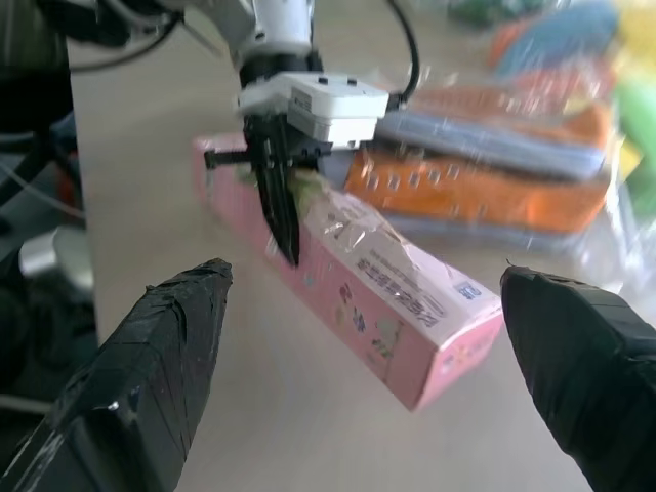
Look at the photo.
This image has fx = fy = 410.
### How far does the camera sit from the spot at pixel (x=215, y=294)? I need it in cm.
About 9.1 cm.

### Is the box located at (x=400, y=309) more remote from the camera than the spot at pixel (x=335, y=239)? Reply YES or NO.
NO

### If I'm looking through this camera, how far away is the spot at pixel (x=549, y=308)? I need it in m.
It's about 0.080 m away.

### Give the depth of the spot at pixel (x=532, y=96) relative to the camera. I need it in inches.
Somewhere near 15.4 in.

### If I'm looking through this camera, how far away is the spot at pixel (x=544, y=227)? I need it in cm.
The camera is 32.6 cm from the spot at pixel (x=544, y=227).

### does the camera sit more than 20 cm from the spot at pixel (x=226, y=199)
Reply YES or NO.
YES

